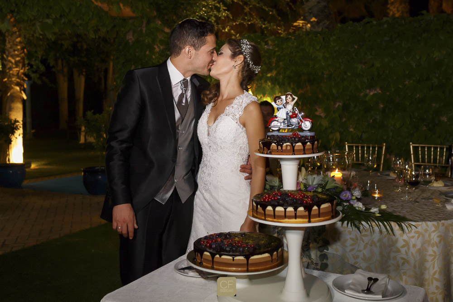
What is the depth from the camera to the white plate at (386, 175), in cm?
470.3
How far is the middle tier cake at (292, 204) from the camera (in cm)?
171.3
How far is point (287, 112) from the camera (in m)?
2.240
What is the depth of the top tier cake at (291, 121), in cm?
207.4
